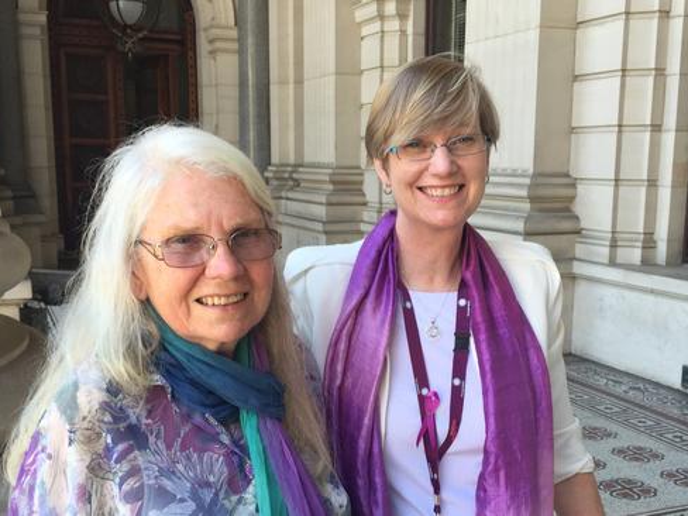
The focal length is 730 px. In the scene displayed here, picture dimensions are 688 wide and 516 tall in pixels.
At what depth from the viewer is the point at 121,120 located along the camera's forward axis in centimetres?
1277

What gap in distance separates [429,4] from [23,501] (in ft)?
26.2

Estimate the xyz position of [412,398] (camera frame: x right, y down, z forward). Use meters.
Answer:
(0.15, 0.30, 1.55)

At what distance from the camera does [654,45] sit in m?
5.28

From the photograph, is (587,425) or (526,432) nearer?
(526,432)

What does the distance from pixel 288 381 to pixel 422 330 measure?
36cm

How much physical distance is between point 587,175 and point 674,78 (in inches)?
37.4

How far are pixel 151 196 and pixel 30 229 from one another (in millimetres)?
9960

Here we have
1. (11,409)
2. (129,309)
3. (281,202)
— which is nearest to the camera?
(129,309)

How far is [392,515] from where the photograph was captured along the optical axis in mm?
1539

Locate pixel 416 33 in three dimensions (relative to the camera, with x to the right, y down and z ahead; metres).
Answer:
(0.83, -2.56, 8.30)

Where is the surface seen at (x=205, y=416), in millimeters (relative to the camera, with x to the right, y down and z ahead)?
(-227, 260, 1212)

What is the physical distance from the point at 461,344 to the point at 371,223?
23.8ft

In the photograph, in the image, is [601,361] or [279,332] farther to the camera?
[601,361]

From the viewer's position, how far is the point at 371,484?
4.92 feet

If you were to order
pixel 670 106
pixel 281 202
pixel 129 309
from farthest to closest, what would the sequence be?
pixel 281 202 → pixel 670 106 → pixel 129 309

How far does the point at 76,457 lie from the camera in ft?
3.62

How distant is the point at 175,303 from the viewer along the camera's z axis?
4.09 ft

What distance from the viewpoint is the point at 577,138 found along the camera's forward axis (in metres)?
5.83

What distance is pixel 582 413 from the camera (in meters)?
4.61

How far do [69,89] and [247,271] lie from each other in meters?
12.4

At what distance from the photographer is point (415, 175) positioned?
1540 mm

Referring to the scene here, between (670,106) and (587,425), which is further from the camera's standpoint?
(670,106)
